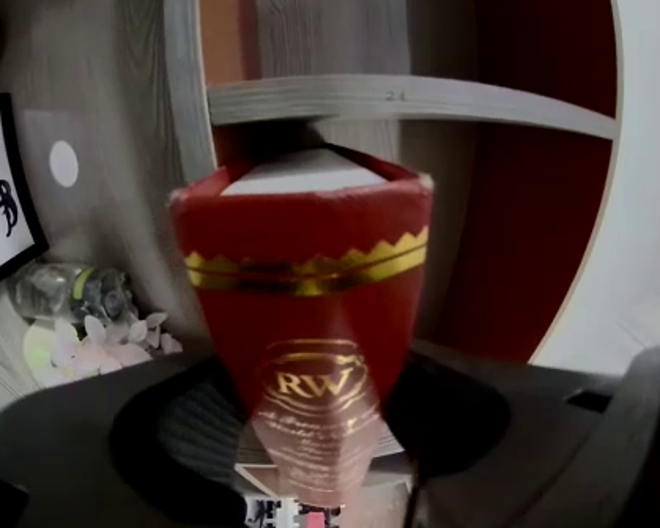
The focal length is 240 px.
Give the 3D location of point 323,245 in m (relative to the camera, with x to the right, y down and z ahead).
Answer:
(-0.001, -0.004, 0.046)

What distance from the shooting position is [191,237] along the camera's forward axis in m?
0.046

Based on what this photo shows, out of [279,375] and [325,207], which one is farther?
[279,375]

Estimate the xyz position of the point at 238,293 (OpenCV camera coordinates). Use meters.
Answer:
(-0.021, 0.007, 0.052)

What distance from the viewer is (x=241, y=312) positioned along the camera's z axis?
2.14 inches

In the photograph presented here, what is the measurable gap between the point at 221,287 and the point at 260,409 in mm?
48

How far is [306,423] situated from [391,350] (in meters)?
0.036

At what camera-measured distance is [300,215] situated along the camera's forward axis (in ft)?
0.141

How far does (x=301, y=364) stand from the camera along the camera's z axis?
0.061 metres

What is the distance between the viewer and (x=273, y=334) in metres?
0.057

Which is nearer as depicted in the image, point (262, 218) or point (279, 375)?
point (262, 218)

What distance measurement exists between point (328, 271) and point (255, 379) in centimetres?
4.2

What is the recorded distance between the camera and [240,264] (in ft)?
0.157

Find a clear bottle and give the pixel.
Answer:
(70, 290)

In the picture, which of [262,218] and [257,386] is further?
[257,386]

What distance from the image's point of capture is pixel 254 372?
65 millimetres

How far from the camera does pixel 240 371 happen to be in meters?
0.066
